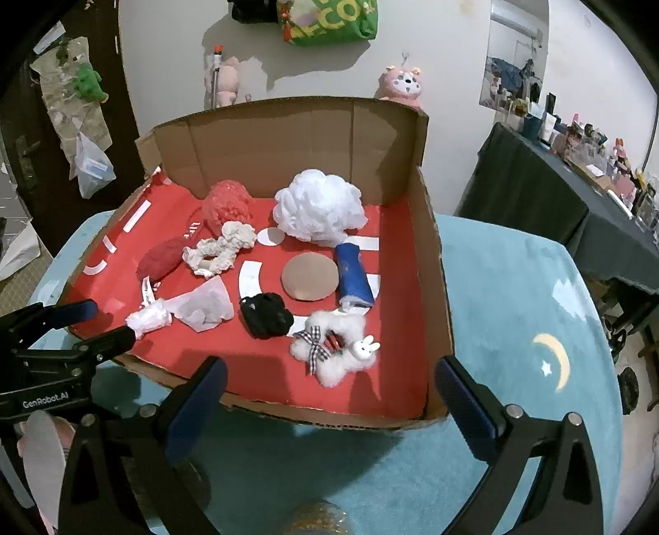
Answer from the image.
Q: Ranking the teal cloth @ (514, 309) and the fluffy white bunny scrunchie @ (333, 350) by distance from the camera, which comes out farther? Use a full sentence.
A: Ranking the teal cloth @ (514, 309) and the fluffy white bunny scrunchie @ (333, 350) by depth, the farther comes out as the teal cloth.
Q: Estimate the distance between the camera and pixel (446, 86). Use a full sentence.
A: The scene depth at pixel (446, 86) is 68.8 cm.
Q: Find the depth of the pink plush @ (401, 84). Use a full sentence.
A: The image puts the pink plush @ (401, 84) at a depth of 66.8 cm.
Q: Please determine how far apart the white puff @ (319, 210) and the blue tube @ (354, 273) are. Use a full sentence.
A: Between the white puff @ (319, 210) and the blue tube @ (354, 273), the distance is 6.4 cm.
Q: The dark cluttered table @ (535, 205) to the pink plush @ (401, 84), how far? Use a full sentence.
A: A string stretched from the dark cluttered table @ (535, 205) to the pink plush @ (401, 84) would measure 61.9 cm.
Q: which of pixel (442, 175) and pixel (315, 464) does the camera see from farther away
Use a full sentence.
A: Seen from the camera, of pixel (442, 175) and pixel (315, 464) the further one is pixel (442, 175).
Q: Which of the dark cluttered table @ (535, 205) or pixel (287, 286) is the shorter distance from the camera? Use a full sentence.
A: Between the dark cluttered table @ (535, 205) and pixel (287, 286), the one closer to the camera is pixel (287, 286).
